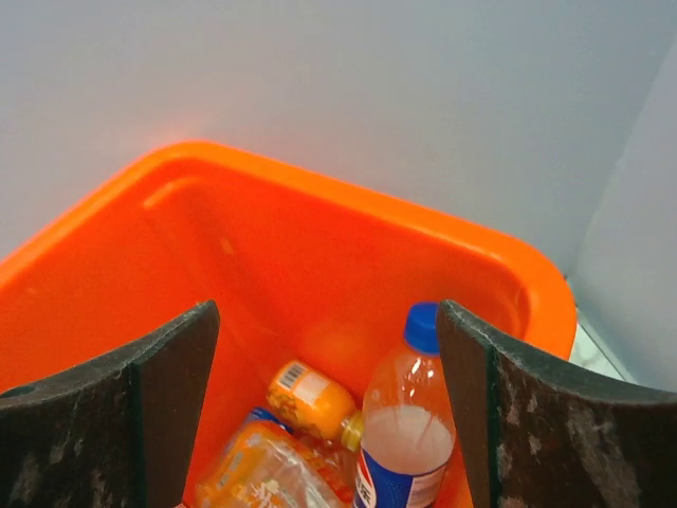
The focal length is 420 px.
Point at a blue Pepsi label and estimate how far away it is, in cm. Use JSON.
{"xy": [382, 487], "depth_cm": 25.0}
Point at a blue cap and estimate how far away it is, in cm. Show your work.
Position in the image: (419, 330)
Opposite edges: (420, 303), (422, 352)
Apparent span = √((422 - 420)² + (352 - 303)²) = 49 px
Actual span ≈ 2.8 cm
Depth = focal length · actual span / apparent span = 420 · 2.8 / 49 = 24.0 cm
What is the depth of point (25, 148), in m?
0.287
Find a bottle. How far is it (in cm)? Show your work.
Position in the image: (309, 401)
Opposite edges: (305, 430), (333, 381)
Apparent span = √((333 - 305)² + (430 - 381)²) = 56 px
Actual span ≈ 5.5 cm
Depth = focal length · actual span / apparent span = 420 · 5.5 / 56 = 41.2 cm
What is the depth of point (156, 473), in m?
0.099
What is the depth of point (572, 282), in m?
0.603
